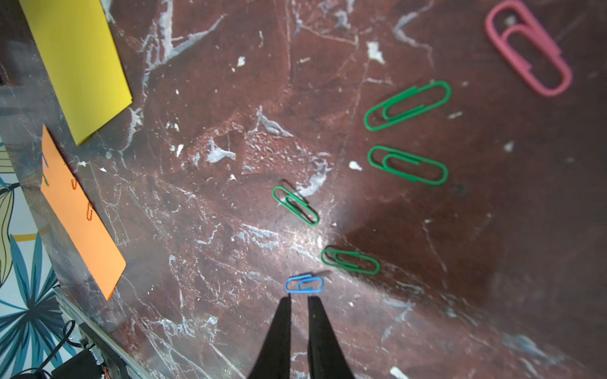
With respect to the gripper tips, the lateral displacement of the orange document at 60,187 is 35 cm to the left.
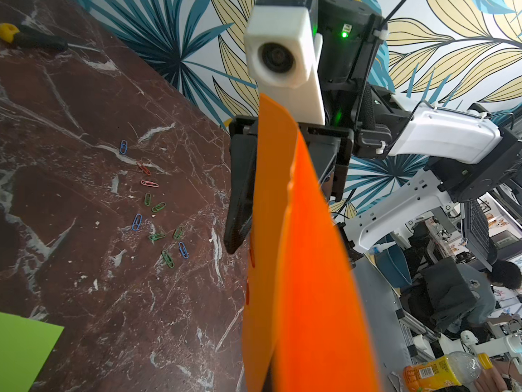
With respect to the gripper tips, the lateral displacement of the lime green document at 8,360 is 24 cm to the left.
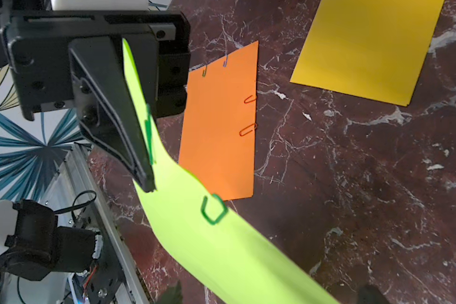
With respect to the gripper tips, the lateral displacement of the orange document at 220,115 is 7 cm to the left.
